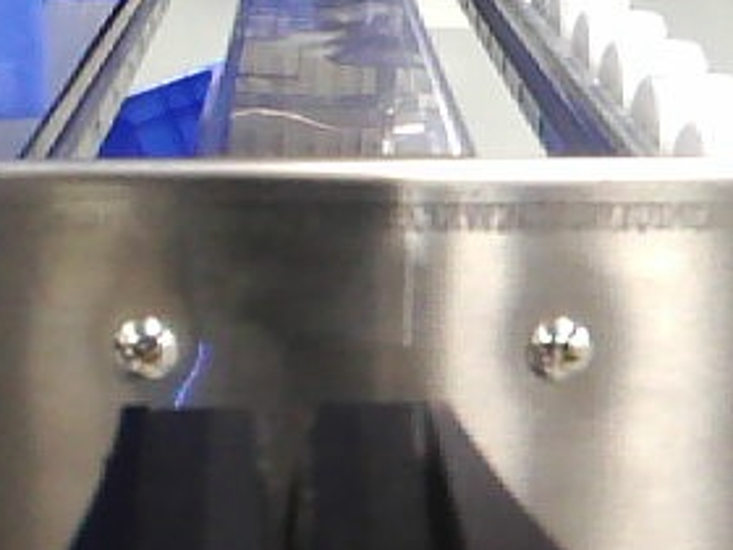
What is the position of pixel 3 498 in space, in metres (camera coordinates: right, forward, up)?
(-0.051, 0.185, -0.032)

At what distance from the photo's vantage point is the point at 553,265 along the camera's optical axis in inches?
7.09

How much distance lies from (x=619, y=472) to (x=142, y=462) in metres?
0.11

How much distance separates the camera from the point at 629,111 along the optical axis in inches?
13.23

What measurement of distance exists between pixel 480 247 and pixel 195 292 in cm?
3.9

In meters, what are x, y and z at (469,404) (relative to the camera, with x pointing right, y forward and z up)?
(0.014, 0.183, -0.018)

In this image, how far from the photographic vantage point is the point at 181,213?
0.570 ft

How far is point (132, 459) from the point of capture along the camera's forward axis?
0.10m

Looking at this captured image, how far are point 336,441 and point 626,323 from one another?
89mm

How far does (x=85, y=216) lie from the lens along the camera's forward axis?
17.3 centimetres

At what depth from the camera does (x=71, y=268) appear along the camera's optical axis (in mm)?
175

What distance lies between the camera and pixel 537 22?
431mm

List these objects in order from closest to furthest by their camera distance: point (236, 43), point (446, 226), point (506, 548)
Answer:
1. point (506, 548)
2. point (446, 226)
3. point (236, 43)

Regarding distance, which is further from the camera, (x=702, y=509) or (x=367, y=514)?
(x=702, y=509)

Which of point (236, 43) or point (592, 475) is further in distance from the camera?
point (236, 43)

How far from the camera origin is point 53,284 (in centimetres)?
17.6

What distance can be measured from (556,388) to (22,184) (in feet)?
0.26

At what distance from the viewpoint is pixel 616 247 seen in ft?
0.59

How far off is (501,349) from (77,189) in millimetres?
62

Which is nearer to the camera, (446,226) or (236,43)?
(446,226)

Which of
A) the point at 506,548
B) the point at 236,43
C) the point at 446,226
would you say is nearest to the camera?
the point at 506,548

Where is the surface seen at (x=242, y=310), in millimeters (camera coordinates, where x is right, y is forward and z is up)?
(-17, 177, -5)

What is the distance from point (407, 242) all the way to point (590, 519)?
49mm
